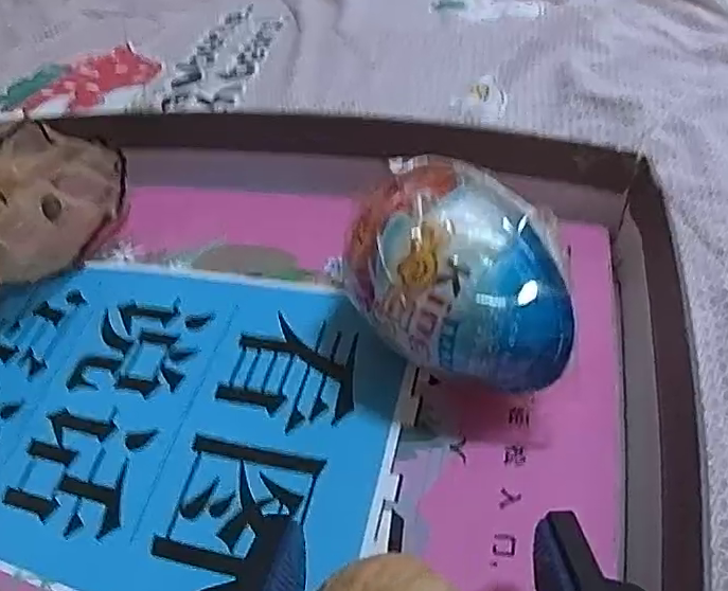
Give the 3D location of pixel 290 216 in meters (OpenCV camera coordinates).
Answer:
(-0.027, -0.029, 0.237)

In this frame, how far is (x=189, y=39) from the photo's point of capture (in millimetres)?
398

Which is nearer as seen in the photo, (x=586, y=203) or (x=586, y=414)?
(x=586, y=414)

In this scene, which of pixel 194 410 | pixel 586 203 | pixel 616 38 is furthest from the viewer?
pixel 616 38

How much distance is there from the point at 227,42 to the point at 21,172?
7.84 inches

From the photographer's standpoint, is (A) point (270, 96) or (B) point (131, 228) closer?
(B) point (131, 228)

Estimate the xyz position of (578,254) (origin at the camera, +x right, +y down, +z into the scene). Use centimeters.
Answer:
(7.2, -1.5, 21.2)

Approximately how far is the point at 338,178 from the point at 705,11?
375 millimetres

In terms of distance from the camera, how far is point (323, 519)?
0.495 ft

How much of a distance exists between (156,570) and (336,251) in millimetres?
121

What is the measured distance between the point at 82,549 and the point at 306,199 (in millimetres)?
148

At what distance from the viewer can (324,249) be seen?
224 millimetres

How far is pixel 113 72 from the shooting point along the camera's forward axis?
370 millimetres

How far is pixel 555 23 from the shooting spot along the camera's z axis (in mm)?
384

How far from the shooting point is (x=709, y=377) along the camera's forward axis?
0.577ft

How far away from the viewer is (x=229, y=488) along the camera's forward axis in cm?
15.8

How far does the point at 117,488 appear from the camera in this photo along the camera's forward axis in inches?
6.26

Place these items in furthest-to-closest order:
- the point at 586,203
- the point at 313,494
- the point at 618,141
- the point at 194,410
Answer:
the point at 618,141
the point at 586,203
the point at 194,410
the point at 313,494

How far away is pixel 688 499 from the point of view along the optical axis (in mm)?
121

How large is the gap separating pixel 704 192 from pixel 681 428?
14.8 cm

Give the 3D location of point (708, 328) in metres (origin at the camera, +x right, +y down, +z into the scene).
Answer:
(0.111, 0.009, 0.190)

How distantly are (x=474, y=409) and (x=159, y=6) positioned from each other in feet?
1.459

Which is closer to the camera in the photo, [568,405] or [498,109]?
[568,405]
